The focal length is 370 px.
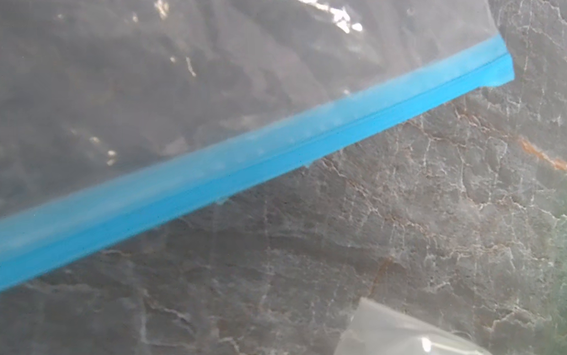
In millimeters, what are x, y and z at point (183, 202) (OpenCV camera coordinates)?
(-21, 6, 88)

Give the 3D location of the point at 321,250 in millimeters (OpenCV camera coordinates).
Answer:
(15, 26, 140)

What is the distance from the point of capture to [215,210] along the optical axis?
128 mm

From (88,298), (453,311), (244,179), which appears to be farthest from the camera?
(453,311)

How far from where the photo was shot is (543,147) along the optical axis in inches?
7.73

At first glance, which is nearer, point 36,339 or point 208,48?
point 36,339

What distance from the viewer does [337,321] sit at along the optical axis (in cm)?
14.0

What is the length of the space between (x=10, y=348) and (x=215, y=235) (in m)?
0.057

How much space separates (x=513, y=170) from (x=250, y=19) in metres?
0.150

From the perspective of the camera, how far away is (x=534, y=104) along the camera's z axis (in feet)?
0.642

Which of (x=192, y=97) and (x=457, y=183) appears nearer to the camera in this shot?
(x=192, y=97)

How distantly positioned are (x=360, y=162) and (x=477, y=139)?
0.236ft

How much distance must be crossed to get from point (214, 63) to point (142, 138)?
32 millimetres

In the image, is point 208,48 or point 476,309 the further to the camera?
point 476,309

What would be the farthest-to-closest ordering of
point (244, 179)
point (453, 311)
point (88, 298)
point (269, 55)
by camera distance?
point (453, 311) → point (269, 55) → point (88, 298) → point (244, 179)

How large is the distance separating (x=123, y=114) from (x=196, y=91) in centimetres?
2.2

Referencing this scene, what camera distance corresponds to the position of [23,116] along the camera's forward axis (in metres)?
0.114

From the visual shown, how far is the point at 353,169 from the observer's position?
0.148 m

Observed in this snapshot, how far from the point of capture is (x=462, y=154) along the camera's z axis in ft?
0.563

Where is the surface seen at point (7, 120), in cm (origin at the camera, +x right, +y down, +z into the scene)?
(-6.8, -1.2, 11.3)

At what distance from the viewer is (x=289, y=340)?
132 mm

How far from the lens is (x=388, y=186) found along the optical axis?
15.4cm

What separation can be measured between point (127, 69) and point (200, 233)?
49 millimetres
